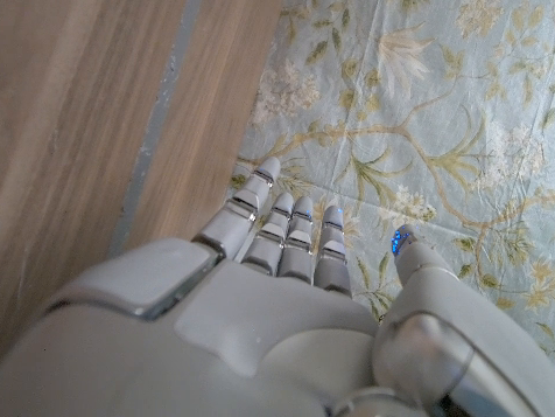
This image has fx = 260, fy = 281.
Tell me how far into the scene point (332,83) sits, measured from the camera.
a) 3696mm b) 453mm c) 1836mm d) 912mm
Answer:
b)
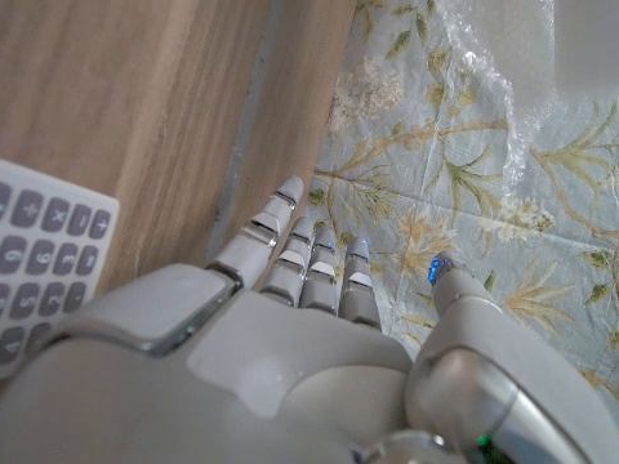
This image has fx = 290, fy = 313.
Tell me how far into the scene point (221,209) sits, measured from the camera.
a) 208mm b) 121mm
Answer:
a)
